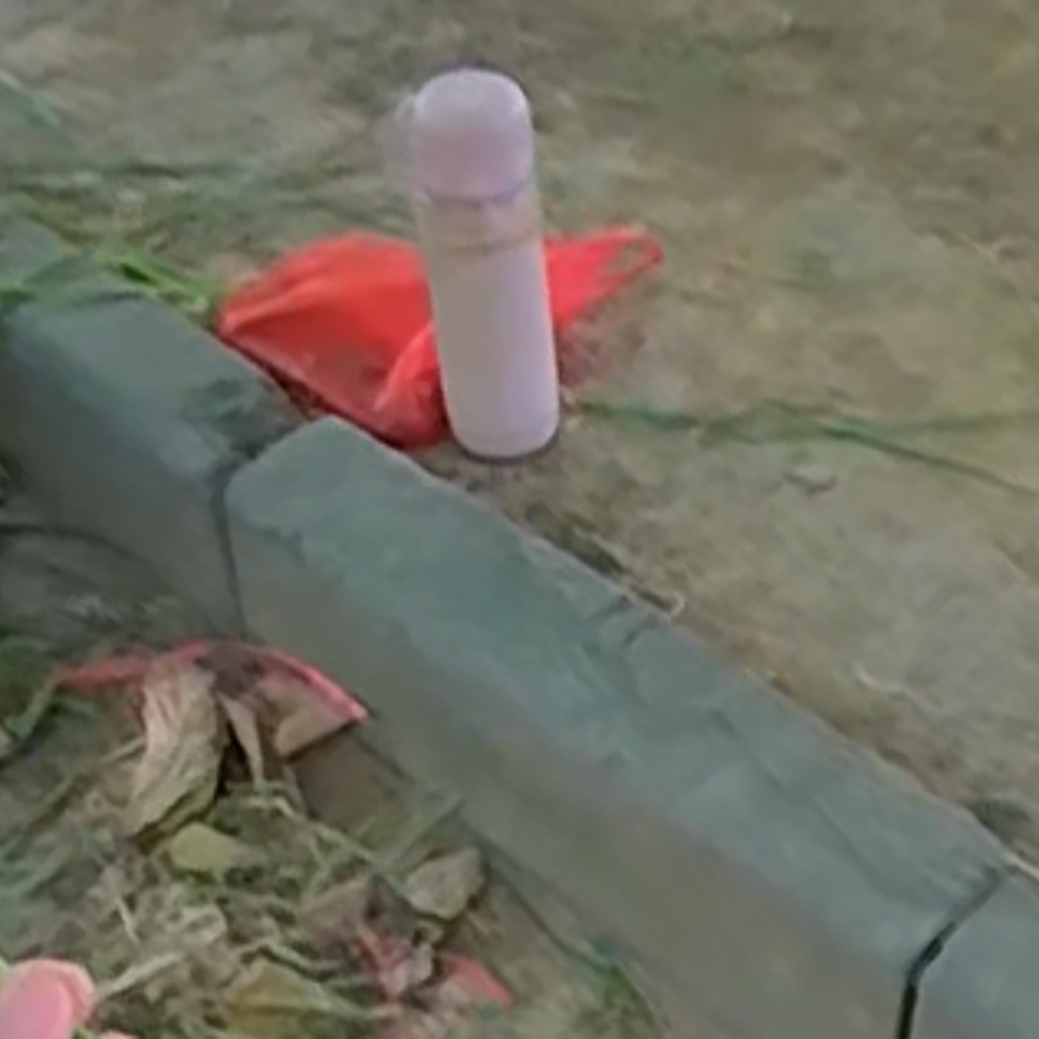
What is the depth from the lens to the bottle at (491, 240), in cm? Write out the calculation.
Opposite edges: (461, 67), (501, 459)
Actual span parallel to the image plane ≈ 23.5 cm
Span in the image = √((501 - 461)² + (459 - 67)²) = 394 px
Focal length ≈ 1890 px
Depth = focal length · actual span / span in the image = 1890 · 23.5 / 394 = 112.7 cm
